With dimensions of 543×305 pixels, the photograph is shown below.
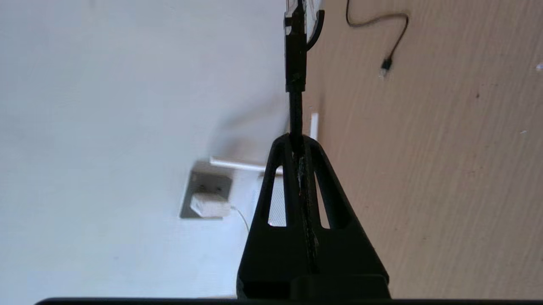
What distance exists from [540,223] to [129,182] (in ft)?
1.715

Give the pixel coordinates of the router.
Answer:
(278, 202)

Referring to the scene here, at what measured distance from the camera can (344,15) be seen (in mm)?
532

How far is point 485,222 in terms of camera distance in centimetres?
33.0

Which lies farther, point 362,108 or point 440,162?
point 362,108

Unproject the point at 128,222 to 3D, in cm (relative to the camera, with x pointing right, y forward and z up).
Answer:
(-22.2, 43.4, -10.8)

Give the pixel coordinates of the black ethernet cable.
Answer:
[296,105]

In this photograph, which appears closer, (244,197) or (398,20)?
(398,20)

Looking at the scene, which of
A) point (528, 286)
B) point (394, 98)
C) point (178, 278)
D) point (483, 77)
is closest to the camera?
point (528, 286)

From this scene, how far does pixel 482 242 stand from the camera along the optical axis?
0.330m

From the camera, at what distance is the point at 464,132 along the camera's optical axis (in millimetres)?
358

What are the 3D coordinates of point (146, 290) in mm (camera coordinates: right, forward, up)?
(-216, 481, -240)

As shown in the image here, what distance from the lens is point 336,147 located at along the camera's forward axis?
0.497 metres

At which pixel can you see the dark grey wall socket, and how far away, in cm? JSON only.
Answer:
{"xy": [202, 182], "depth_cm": 50.2}

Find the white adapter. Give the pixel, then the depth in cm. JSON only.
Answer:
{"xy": [208, 206], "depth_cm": 48.9}

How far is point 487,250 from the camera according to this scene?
1.067 feet

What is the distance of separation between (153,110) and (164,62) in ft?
0.238

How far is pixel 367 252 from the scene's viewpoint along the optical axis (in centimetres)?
7.5

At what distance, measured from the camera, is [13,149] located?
329 mm

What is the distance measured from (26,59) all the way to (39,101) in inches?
1.86

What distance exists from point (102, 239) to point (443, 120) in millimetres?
523
